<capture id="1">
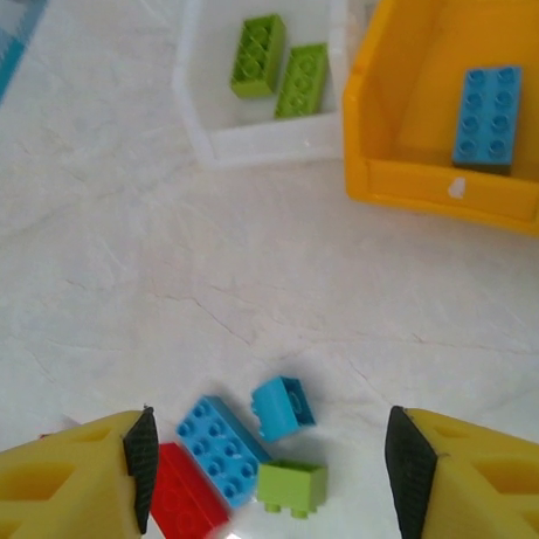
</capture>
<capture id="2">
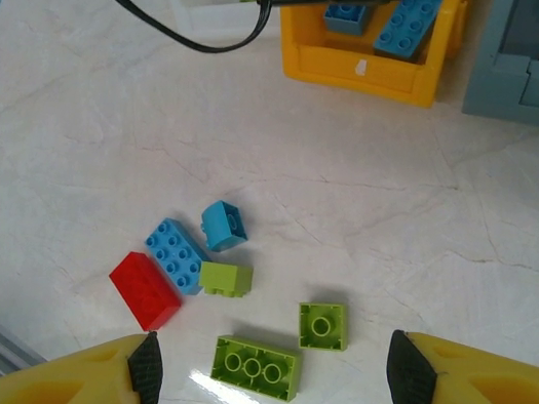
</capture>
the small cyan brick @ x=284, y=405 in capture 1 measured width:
3.1cm
